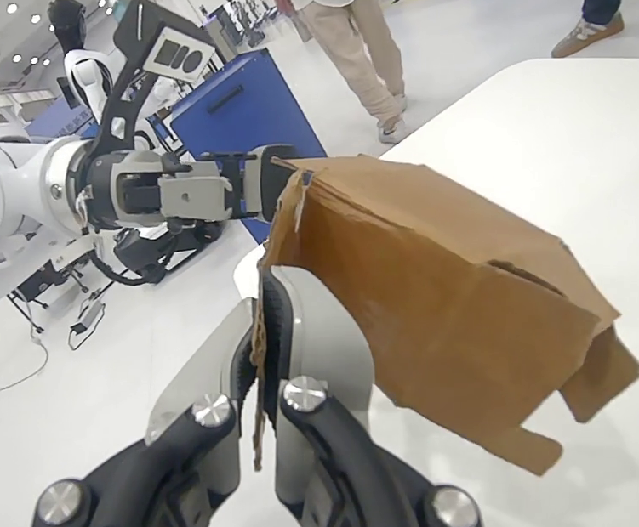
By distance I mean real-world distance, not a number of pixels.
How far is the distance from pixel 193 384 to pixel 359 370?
3.9 centimetres

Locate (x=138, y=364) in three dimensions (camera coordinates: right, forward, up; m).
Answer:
(-0.819, 1.757, -0.457)

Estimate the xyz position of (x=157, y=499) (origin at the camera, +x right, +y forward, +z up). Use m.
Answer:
(-0.027, 0.063, -0.040)

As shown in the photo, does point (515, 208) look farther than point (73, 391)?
No

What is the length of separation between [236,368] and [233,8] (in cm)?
689.0

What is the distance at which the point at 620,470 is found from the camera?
0.841 feet

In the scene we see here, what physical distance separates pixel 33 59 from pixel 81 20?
5133 mm

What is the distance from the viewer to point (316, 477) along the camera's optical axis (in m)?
0.081

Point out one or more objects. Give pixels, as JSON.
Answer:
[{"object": "carton", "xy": [440, 299]}]

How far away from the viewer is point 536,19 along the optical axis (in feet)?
9.125

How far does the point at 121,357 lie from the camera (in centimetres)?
186.6

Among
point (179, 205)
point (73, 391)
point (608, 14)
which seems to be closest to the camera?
point (179, 205)

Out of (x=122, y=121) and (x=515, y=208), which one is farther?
(x=515, y=208)

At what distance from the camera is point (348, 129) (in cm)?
291.9

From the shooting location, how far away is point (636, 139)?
1.553ft

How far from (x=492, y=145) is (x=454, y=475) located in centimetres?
44.6

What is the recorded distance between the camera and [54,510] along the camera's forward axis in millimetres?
58

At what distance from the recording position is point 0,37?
17.152 ft
